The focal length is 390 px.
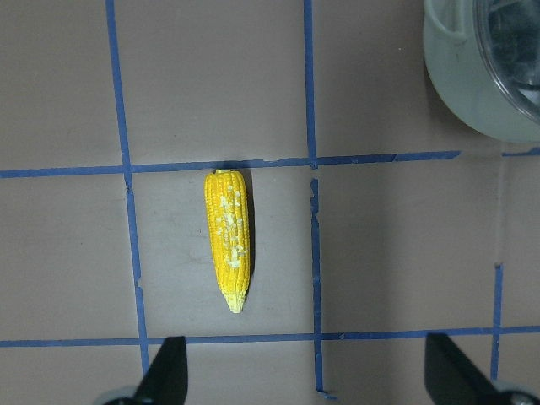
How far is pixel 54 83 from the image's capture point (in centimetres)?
48.5

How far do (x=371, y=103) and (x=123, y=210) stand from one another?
1.123 feet

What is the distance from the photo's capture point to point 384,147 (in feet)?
1.60

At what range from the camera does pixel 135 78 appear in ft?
1.58

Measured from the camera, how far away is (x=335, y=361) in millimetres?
534

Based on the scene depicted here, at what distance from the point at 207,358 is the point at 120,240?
200mm

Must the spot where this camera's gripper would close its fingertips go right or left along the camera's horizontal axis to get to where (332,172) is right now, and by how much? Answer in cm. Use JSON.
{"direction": "right", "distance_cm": 6.3}

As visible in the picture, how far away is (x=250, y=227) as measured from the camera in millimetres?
508

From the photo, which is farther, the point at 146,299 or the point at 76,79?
the point at 146,299

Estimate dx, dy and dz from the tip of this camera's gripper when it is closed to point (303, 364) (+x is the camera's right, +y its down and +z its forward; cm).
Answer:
(3.0, 16.2, 37.6)

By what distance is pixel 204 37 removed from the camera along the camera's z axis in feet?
1.55

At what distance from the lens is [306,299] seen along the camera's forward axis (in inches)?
20.52

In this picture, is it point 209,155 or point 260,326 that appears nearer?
point 209,155

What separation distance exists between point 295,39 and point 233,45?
0.248ft

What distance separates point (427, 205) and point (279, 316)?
0.792 feet

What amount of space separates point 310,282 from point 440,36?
32.1 centimetres

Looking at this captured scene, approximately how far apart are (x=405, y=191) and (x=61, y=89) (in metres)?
0.45

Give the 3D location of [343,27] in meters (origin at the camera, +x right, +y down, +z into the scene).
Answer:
(0.085, -0.211, 0.466)

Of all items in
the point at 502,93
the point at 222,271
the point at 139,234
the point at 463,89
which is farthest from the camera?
the point at 139,234

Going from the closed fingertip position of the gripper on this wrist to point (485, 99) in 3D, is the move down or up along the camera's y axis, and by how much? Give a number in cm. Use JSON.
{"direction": "up", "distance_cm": 15.9}

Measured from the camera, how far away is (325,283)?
1.697 feet

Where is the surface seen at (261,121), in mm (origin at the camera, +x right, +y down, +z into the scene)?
(-14, -102, 486)

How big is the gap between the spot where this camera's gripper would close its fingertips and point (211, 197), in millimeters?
316

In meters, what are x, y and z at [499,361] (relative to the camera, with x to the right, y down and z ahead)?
(0.308, 0.213, 0.528)

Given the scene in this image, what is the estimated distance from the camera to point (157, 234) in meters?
0.51

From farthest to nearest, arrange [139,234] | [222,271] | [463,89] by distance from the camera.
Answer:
[139,234]
[222,271]
[463,89]
